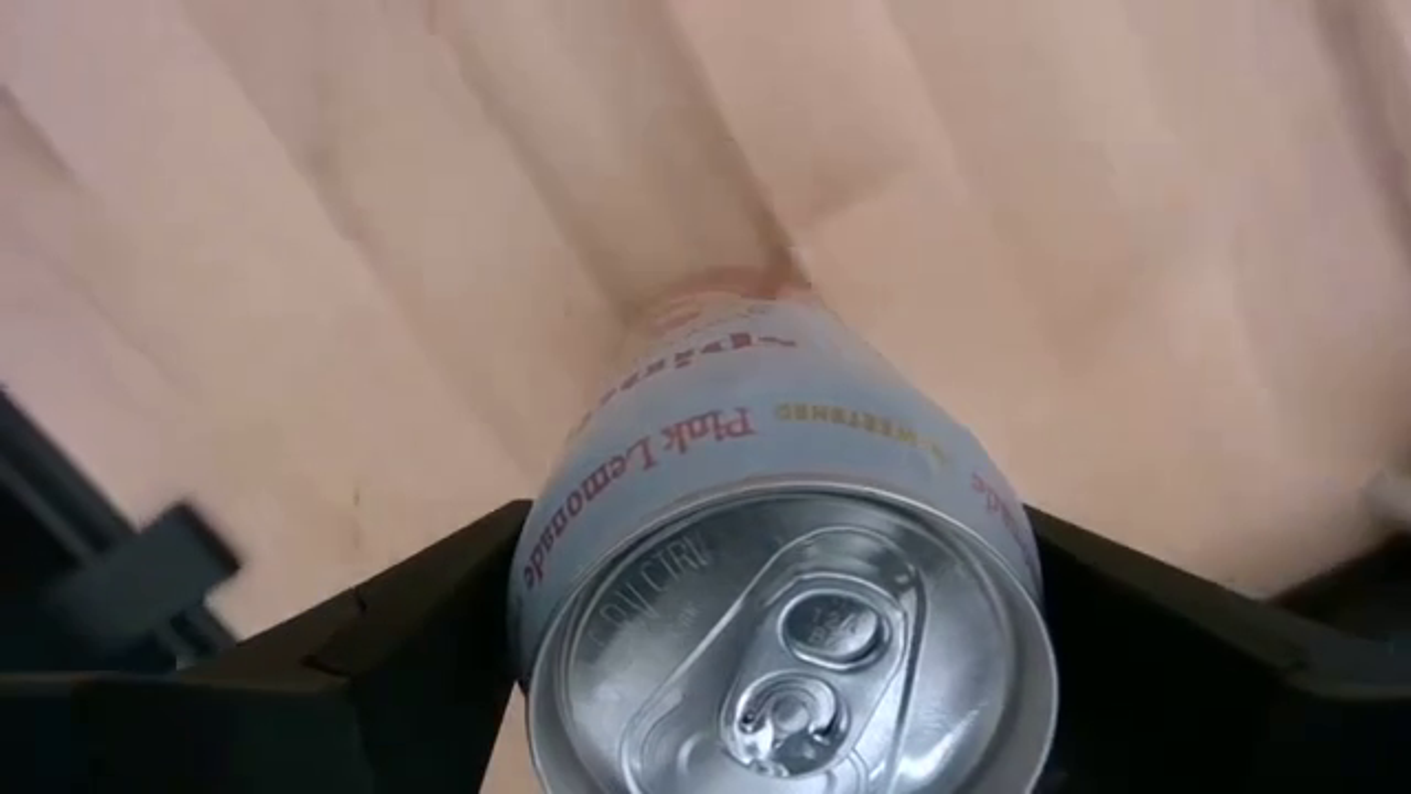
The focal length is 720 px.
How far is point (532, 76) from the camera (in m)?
0.16
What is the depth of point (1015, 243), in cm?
17.2
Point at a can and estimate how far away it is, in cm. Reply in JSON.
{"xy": [777, 601], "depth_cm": 7.6}
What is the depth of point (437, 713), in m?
0.08
